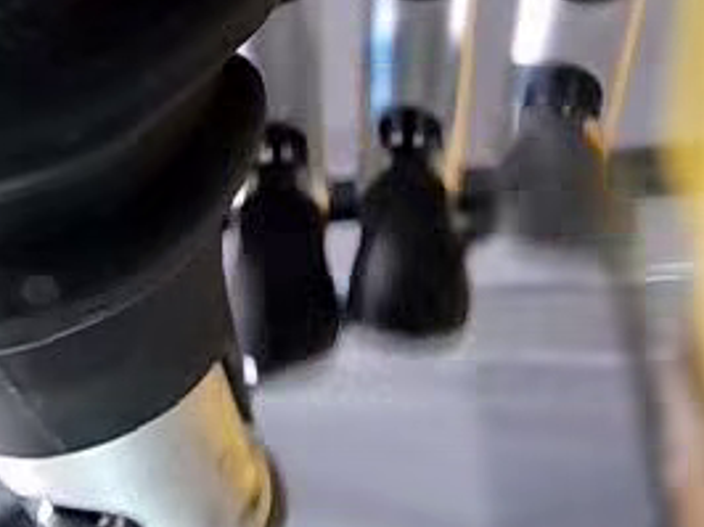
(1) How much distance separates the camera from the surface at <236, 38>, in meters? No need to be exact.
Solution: 0.07 m.
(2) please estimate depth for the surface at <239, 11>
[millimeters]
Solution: 69 mm.
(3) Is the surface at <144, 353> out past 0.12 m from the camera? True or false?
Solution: False.
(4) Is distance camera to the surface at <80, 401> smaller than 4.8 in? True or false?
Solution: True.
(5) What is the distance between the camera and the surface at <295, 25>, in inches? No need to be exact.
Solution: 5 in.
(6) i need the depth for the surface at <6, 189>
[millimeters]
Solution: 64 mm.
